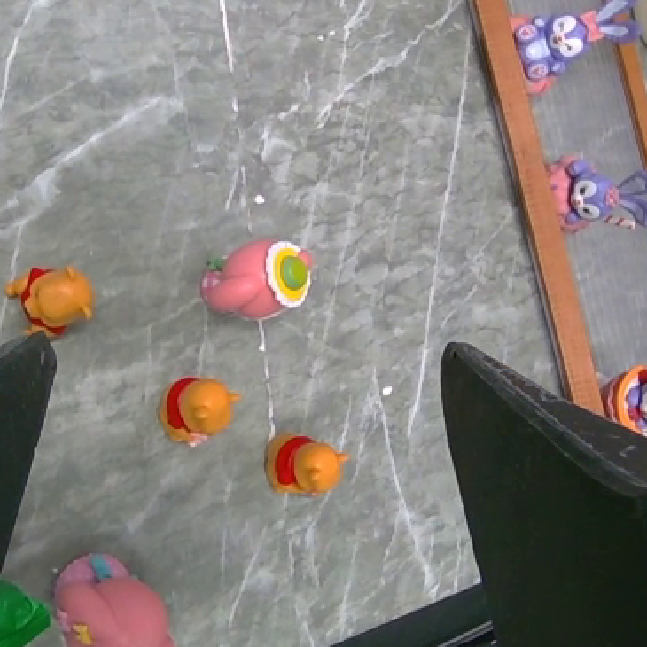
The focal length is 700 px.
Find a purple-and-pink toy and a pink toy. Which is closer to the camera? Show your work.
Purple-and-pink toy: at (550, 39), depth: about 50.6 cm
Pink toy: at (114, 621), depth: about 27.6 cm
Compare the depths: 27.6 < 50.6
Answer: pink toy
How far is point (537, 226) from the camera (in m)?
0.498
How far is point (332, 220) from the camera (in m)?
0.426
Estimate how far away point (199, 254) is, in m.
0.377
